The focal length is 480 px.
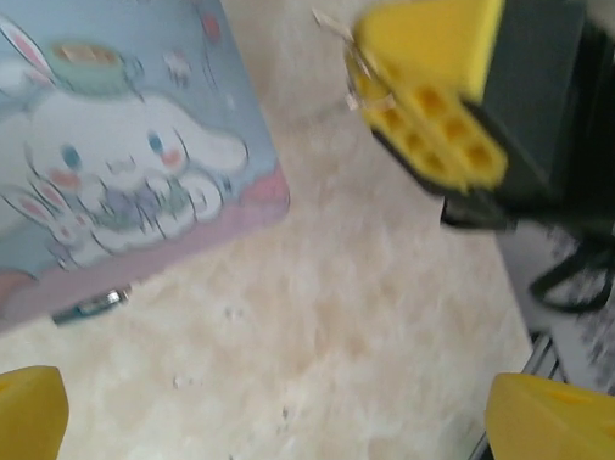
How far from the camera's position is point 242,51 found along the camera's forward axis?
0.35 meters

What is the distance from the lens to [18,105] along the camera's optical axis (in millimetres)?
145

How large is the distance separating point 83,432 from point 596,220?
0.707 ft

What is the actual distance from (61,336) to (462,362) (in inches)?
15.22

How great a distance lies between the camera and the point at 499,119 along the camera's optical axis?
0.434 feet

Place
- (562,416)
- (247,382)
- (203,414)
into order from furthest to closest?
(247,382)
(203,414)
(562,416)

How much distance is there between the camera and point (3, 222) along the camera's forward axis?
0.13 m

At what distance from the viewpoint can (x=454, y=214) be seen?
20.7cm

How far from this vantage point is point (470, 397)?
47.7 cm

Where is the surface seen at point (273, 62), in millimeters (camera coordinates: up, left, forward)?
(131, 27, 371)

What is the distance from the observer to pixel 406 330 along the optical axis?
0.42 meters

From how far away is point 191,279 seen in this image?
0.882 ft

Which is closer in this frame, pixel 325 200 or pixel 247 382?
pixel 247 382

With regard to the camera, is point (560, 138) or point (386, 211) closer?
point (560, 138)

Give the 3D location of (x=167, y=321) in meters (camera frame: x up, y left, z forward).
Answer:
(-0.049, 0.075, 0.251)

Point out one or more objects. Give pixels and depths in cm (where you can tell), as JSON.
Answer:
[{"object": "small dark teal-grey padlock", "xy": [89, 306]}, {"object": "light blue cartoon tin box", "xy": [74, 142], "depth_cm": 15.7}]

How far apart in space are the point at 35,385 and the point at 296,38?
375 millimetres

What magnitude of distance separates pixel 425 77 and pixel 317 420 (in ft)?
0.81
